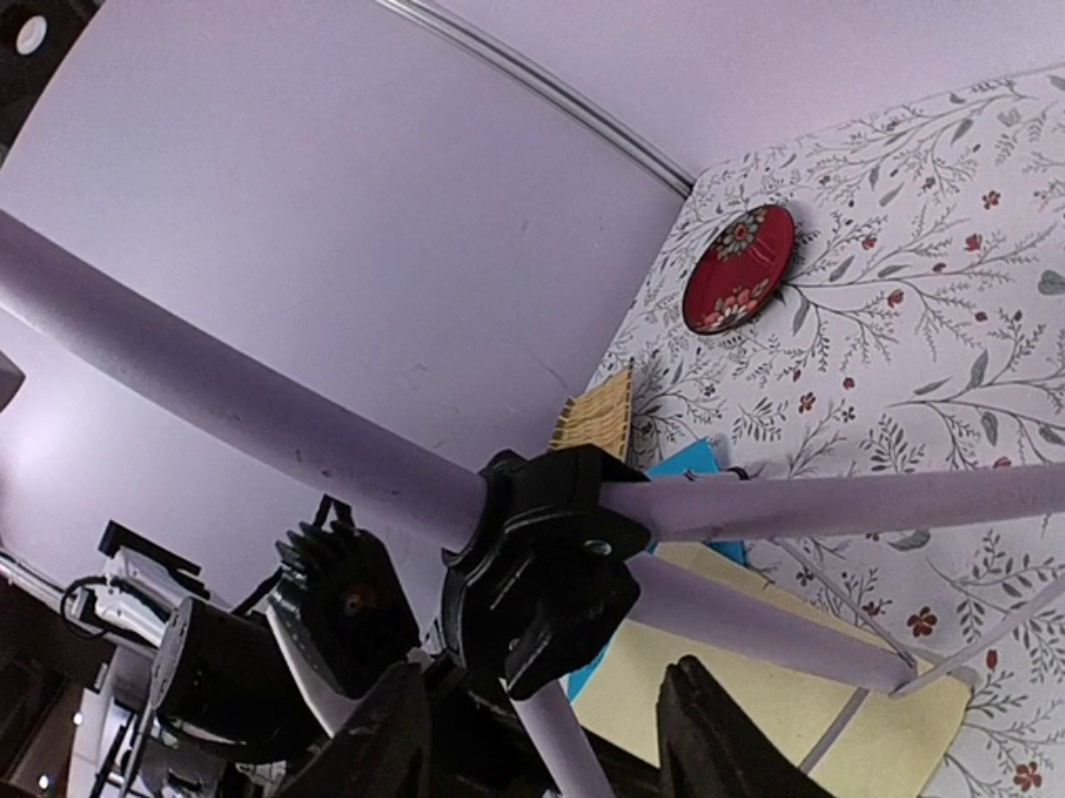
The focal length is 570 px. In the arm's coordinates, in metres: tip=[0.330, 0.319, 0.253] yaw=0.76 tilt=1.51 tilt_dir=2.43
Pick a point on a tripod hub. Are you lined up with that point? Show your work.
Tripod hub: at (541, 567)
Going straight down, the gripper lands at: (980, 760)
Offset right in the picture: about 0.004 m
Offset up in the picture: about 0.026 m
Picture right, in the arm's axes = (cos(yaw), sin(yaw)) = (cos(0.76), sin(0.76)) = (0.725, 0.689)
Picture up, in the arm's axes = (-sin(yaw), cos(yaw)) = (-0.689, 0.725)
Move = offset right * picture right + offset up * picture up = 0.004 * (0.725, 0.689) + 0.026 * (-0.689, 0.725) = (-0.015, 0.022) m
Target = tip + move = (0.330, 0.319) + (-0.015, 0.022) = (0.315, 0.341) m
Distance to move = sqrt((-0.015)^2 + 0.022^2) = 0.027 m
Lined up (within 0.02 m)? 0.027 >= 0.02, so no
